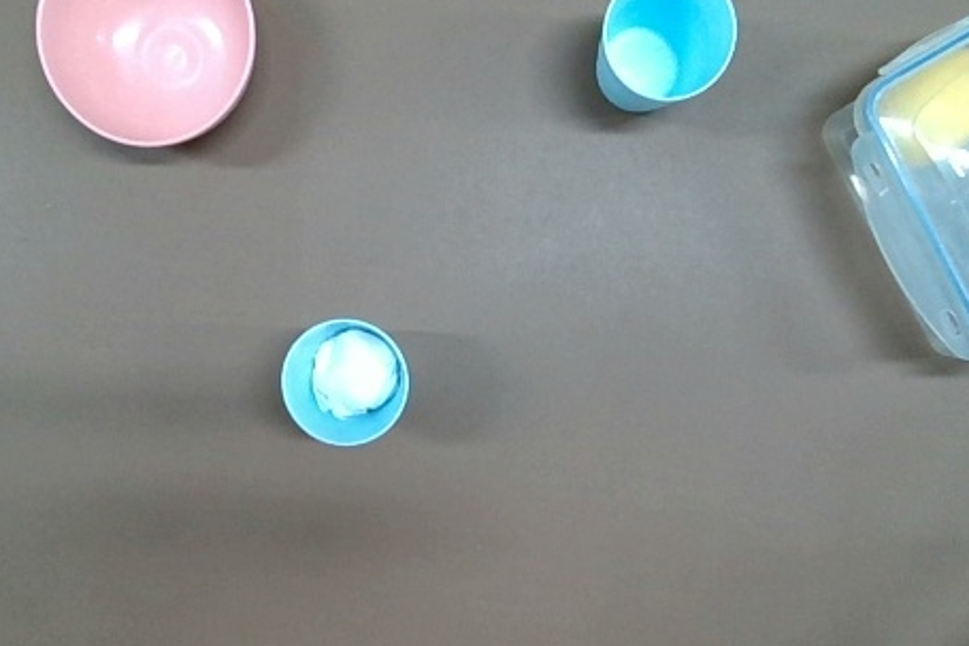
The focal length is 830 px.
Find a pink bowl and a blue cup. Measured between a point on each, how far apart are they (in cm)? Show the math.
Pink bowl: at (145, 26), depth ≈ 53.3 cm
Blue cup: at (671, 26), depth ≈ 52.6 cm
Difference across the image ≈ 34.0 cm
Depth difference = 53.3 − 52.6 = 0.7 cm
Straight-line distance = √(difference across the image² + depth difference²) = √(34.0² + 0.7²) = 34.0 cm
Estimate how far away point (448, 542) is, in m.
0.590
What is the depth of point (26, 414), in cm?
58.3
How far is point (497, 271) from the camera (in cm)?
56.6
